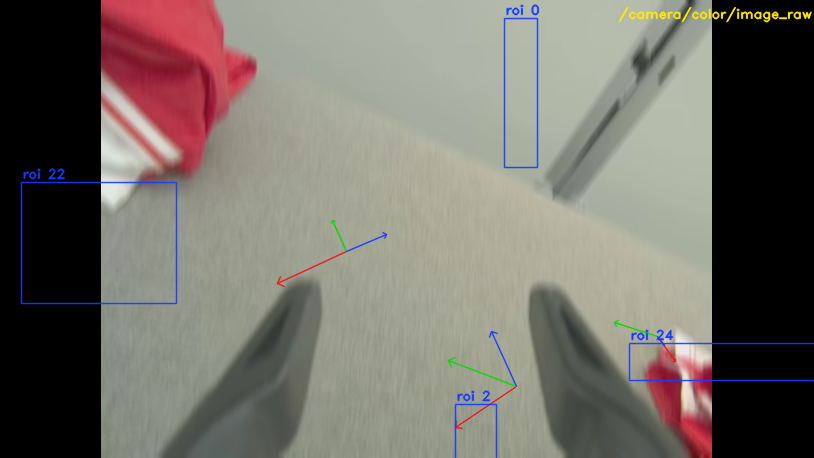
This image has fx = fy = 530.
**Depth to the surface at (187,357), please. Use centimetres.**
Somewhere near 23.0 cm.

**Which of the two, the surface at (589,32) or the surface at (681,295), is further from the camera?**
It's the surface at (589,32).

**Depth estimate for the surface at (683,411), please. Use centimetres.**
31.1 cm from the camera.

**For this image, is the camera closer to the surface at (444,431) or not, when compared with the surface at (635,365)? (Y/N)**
Y

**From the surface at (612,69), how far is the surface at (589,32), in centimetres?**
About 6.7 cm, straight-line.

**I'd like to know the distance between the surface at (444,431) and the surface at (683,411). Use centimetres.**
The distance is about 16.3 cm.

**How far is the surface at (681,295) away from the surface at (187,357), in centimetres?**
43.3 cm

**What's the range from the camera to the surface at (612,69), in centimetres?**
Somewhere near 80.7 cm.

